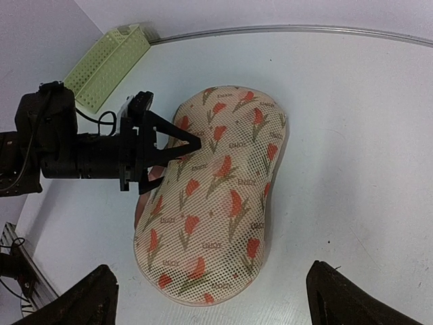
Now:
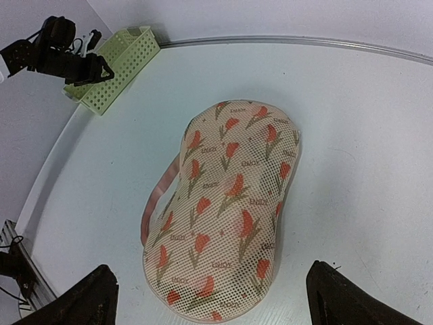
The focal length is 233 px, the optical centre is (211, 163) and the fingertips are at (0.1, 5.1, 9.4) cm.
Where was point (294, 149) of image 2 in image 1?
[281, 131]
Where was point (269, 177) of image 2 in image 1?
[257, 157]
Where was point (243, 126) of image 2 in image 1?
[230, 110]
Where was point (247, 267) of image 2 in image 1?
[237, 247]
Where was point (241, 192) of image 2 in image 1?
[229, 173]
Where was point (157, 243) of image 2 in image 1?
[148, 227]
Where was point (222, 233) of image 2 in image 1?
[212, 214]
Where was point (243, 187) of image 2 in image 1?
[231, 168]
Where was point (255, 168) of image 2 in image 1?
[242, 149]
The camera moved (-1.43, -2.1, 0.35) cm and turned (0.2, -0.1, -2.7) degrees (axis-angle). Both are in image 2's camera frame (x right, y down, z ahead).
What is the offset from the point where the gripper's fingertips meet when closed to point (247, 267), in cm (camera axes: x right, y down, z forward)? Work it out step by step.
In image 1: (237, 247)
Lens distortion: too large to triangulate
Depth by eye ≈ 22.8 cm
Right of the camera ≈ 3.7 cm
Down from the camera ≈ 11.1 cm
Offset = (right, down, depth) - fingertips = (3.7, 11.1, 22.8) - (0.1, 5.1, 9.4) = (3.6, 6.0, 13.4) cm
Is that point where the fingertips would close? no
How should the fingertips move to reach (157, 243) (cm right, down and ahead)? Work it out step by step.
In image 1: (148, 227)
Lens distortion: too large to triangulate
Depth by eye ≈ 28.3 cm
Right of the camera ≈ -7.0 cm
Down from the camera ≈ 10.3 cm
Offset = (right, down, depth) - fingertips = (-7.0, 10.3, 28.3) - (0.1, 5.1, 9.4) = (-7.1, 5.2, 18.9) cm
Is that point where the fingertips would close? no
